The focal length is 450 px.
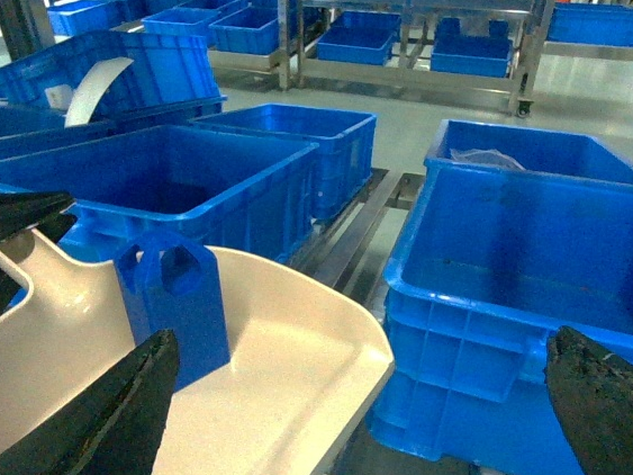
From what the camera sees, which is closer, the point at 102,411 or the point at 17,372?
the point at 102,411

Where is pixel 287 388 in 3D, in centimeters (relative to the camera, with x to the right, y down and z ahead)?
(-1.7, 9.0, 26.5)

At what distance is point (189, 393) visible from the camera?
0.26 metres

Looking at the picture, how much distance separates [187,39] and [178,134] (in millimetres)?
403

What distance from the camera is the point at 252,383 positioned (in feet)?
0.89

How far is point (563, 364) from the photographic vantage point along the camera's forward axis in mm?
93

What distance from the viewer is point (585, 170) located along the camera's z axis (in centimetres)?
97.7

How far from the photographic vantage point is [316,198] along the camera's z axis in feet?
2.81

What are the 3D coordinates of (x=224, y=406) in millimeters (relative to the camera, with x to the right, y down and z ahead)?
(-53, 97, 255)

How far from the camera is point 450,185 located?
70.8 centimetres

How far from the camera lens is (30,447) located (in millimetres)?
64

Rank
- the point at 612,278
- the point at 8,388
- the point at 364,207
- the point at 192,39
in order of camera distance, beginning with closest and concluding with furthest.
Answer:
the point at 8,388 → the point at 612,278 → the point at 364,207 → the point at 192,39

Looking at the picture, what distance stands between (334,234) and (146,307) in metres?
0.67

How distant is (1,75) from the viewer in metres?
0.95

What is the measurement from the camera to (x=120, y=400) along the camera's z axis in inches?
2.92

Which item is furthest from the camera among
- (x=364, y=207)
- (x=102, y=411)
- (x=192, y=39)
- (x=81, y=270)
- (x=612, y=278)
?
(x=192, y=39)

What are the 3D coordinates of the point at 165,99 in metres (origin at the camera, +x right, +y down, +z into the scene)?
(-0.348, -0.318, 1.041)

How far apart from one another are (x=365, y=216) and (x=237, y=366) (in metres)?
0.63

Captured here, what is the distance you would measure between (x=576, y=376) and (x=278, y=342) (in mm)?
228

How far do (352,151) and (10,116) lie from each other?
27.74 inches

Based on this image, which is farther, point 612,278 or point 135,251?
point 612,278

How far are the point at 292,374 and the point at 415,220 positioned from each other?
260 millimetres
